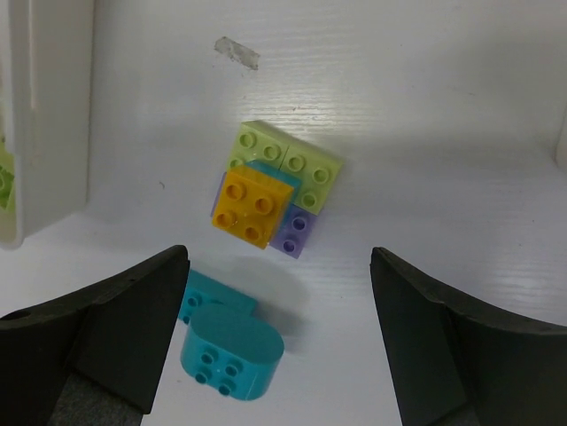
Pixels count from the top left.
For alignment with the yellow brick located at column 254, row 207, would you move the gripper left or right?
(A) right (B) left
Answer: (B)
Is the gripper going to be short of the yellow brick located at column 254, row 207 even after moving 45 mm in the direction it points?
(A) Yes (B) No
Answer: (B)
